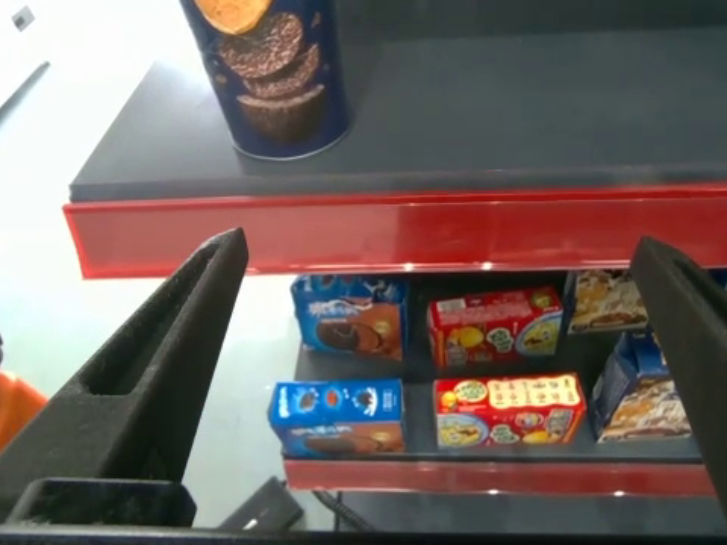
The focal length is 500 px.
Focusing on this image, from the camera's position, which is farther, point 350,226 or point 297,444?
point 297,444

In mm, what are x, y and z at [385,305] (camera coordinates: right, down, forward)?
(25, 35, 528)

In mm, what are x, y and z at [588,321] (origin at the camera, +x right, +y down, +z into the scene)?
(254, 56, 539)

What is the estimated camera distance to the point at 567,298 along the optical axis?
52.6 cm

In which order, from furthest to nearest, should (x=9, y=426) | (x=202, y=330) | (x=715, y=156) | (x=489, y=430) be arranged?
(x=489, y=430)
(x=9, y=426)
(x=715, y=156)
(x=202, y=330)

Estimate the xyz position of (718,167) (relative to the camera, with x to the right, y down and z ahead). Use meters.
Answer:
(0.167, -0.050, 0.220)

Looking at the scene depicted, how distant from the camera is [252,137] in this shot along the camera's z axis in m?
0.242

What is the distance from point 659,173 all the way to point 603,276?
11.39 inches

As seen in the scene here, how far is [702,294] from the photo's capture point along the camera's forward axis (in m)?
0.098

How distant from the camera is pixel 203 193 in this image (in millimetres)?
247

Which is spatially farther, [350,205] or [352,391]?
[352,391]

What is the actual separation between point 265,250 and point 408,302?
0.328m

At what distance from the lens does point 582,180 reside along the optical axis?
227 millimetres

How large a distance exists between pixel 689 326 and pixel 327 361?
1.693 ft

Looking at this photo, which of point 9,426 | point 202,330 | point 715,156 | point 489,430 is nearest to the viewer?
point 202,330

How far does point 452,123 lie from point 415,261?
0.245ft

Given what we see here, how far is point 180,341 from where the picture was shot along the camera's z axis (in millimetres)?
91

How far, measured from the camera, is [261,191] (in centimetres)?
24.3

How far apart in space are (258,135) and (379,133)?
6.0 centimetres

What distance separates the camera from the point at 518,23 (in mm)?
316

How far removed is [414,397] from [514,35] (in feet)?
1.220

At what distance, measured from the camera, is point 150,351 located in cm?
9.1

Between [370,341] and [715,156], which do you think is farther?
[370,341]
